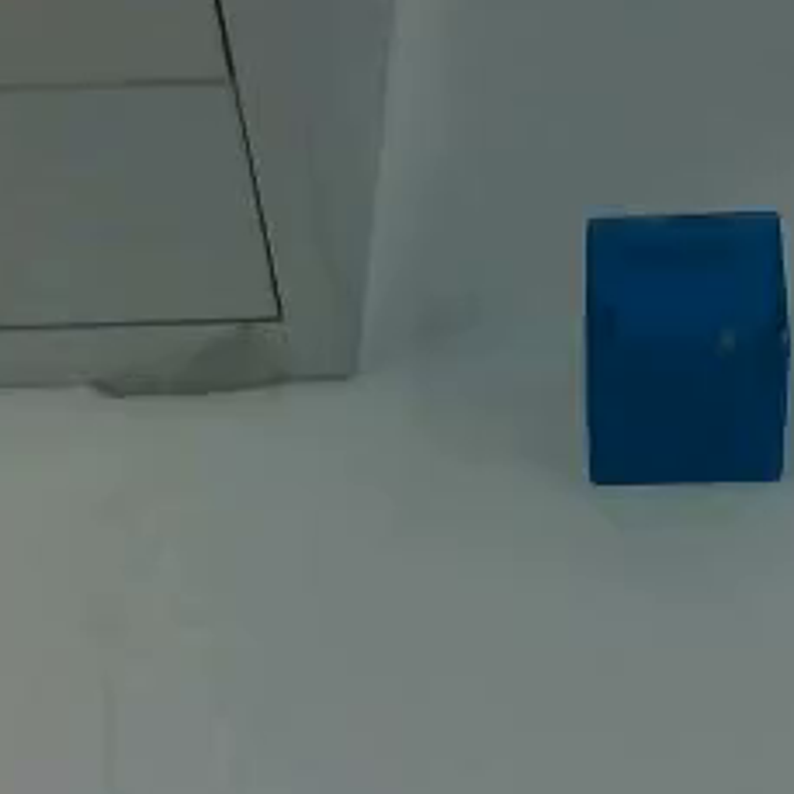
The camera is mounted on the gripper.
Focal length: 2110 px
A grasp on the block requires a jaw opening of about 5.0 centimeters.
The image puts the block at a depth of 50.9 centimeters.
